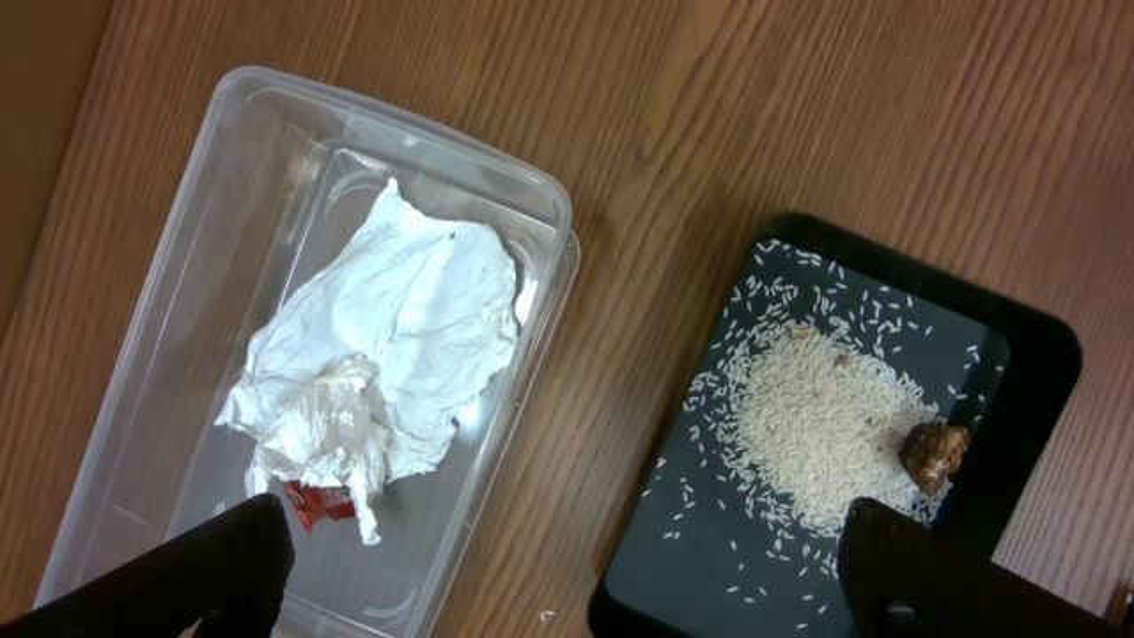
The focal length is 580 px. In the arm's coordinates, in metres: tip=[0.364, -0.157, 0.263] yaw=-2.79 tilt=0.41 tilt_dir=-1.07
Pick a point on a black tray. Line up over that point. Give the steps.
Black tray: pixel (663, 596)
Spot straight below the gripper: (593, 362)
Gap right in the picture: about 0.046 m
Gap up in the picture: about -0.148 m
Picture right, in the arm's axes = (cos(yaw), sin(yaw)) = (cos(-2.79), sin(-2.79)) = (-0.939, -0.344)
Picture up, in the arm's axes = (-sin(yaw), cos(yaw)) = (0.344, -0.939)
Move = gap right * picture right + gap up * picture up = 0.046 * (-0.939, -0.344) + (-0.148) * (0.344, -0.939) = (-0.094, 0.123) m
New position = tip + move = (0.364, -0.157) + (-0.094, 0.123) = (0.270, -0.034) m
Length of the move = sqrt((-0.094)^2 + 0.123^2) = 0.155 m
Lined up already (within 0.02 m)? 0.155 >= 0.02, so no
